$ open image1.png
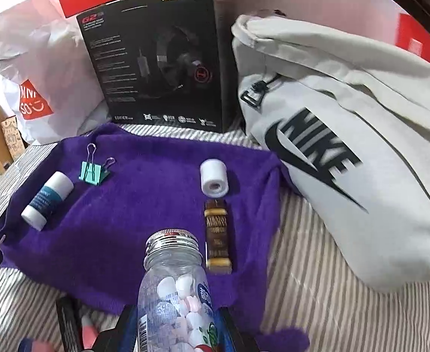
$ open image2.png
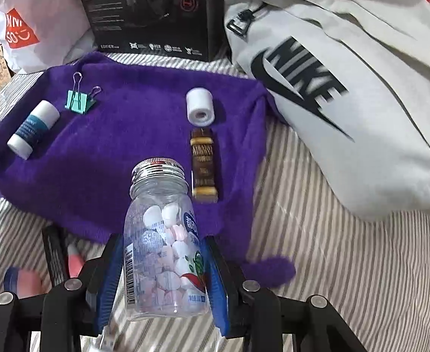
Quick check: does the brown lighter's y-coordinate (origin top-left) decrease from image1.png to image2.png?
yes
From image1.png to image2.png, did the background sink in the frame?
no
